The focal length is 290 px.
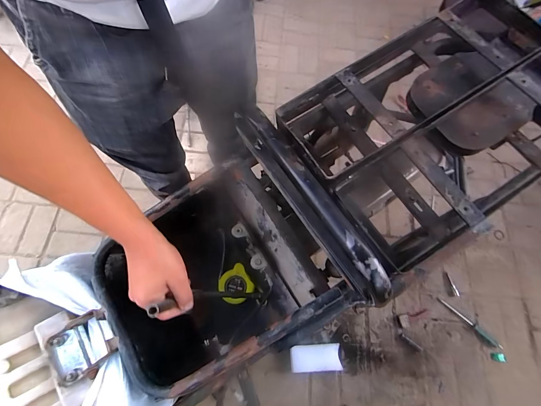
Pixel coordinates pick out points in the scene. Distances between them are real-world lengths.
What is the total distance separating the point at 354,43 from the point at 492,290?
1355 mm

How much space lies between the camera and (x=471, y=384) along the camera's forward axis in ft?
3.002

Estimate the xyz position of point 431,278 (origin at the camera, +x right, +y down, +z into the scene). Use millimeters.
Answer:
(606, 285, 1086)

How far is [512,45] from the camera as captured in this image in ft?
1.845

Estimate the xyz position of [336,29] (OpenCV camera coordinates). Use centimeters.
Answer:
(37.4, -97.4, 161.9)

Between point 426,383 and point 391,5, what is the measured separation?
6.241ft

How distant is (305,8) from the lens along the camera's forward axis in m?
1.624

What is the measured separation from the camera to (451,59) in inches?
22.18

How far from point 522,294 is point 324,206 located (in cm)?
116.0

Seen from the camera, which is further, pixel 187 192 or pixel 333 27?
pixel 333 27

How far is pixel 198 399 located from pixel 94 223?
1.414 ft

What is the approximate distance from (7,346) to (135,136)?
364mm

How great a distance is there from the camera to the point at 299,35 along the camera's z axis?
154.5 centimetres

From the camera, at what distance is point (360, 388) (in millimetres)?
924

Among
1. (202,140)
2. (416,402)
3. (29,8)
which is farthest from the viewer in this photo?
(202,140)

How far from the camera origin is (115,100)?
45.4 centimetres

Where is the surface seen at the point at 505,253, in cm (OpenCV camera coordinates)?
(88.8, 18.9, 109.0)

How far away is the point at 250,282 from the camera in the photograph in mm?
590

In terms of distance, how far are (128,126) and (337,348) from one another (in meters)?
0.858

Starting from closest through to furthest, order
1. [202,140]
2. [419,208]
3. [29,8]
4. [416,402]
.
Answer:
[29,8]
[419,208]
[416,402]
[202,140]

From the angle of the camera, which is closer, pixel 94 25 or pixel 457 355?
pixel 94 25

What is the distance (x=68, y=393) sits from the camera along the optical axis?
0.379m

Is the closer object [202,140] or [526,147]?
[526,147]
